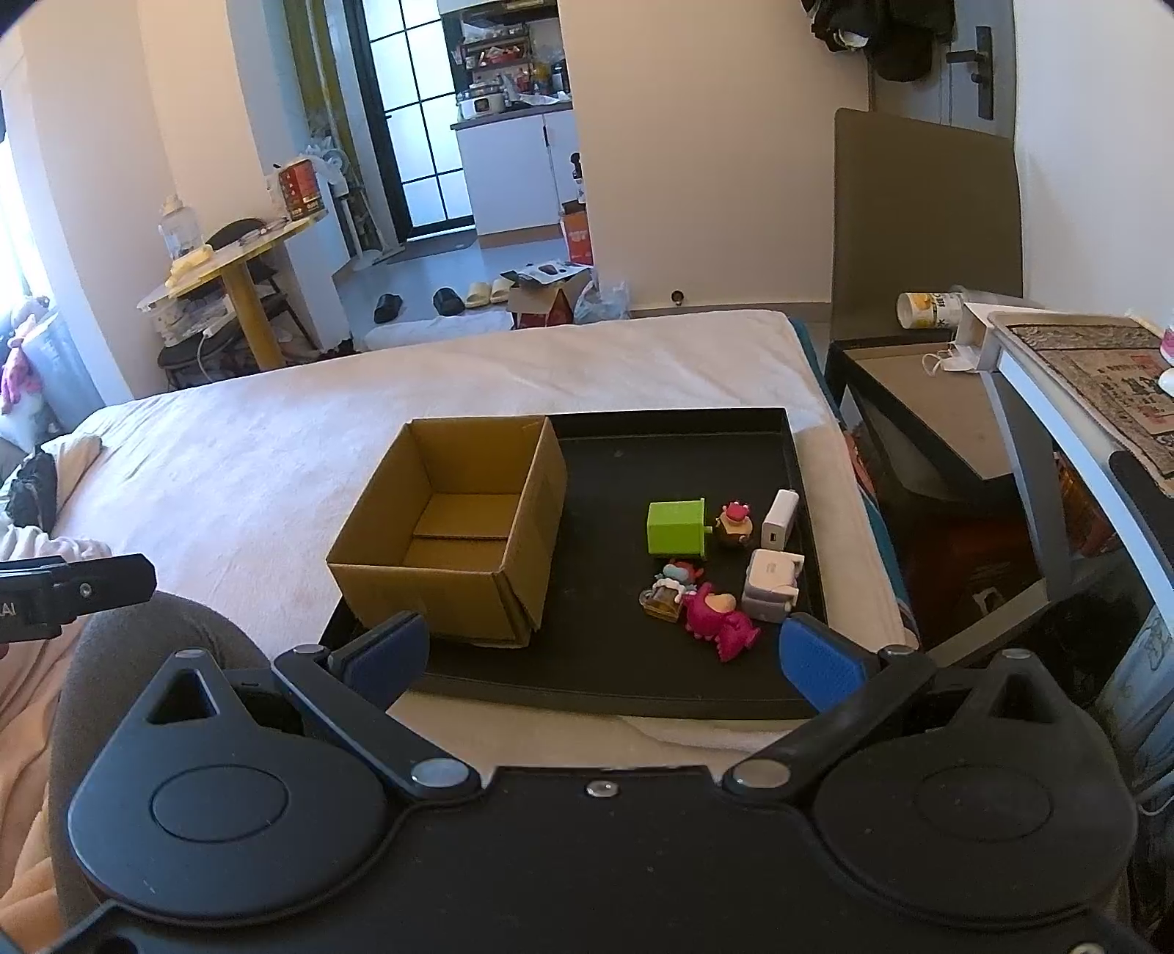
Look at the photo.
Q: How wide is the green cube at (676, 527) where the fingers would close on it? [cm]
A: 5.2 cm.
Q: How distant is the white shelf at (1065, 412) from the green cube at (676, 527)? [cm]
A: 30.3 cm.
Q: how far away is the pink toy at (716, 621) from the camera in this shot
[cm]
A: 38.5 cm.
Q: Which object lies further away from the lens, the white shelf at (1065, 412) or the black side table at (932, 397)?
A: The black side table.
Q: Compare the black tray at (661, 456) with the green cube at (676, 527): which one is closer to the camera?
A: The green cube.
